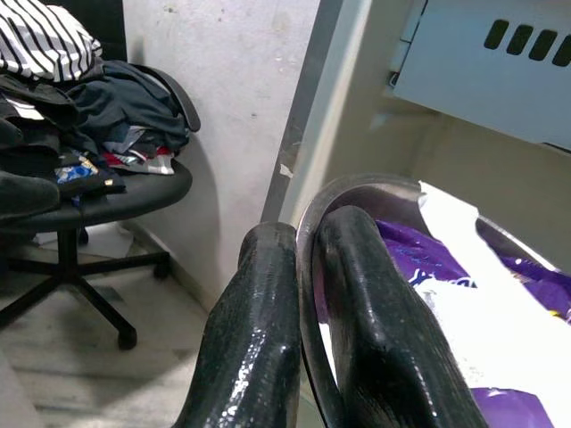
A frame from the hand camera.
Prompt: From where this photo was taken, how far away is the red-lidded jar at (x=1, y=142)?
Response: not in view

